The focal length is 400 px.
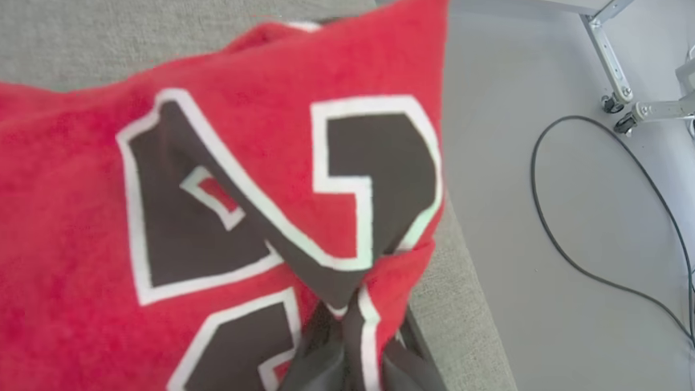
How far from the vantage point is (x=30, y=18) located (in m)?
0.15

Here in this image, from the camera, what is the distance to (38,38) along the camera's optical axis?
152 mm

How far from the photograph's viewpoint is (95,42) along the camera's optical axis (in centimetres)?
16.0

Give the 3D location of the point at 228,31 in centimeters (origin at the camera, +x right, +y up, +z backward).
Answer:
(-5.2, 7.1, -18.8)

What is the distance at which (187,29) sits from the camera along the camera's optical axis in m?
0.18

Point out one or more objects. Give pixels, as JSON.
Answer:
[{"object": "garment", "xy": [6, 260]}]

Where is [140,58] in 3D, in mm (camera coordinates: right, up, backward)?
(-79, 52, -164)

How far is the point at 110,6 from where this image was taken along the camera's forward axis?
171 millimetres

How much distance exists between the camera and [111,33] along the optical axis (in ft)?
0.54

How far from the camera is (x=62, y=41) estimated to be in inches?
6.09

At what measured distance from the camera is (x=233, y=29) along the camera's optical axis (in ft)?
0.62
